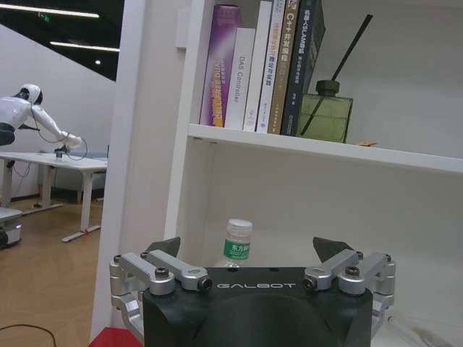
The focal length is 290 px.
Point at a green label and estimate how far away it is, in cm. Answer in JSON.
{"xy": [235, 251], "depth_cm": 44.1}
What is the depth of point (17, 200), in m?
3.720
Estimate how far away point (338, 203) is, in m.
0.632
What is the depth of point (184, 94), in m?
0.415
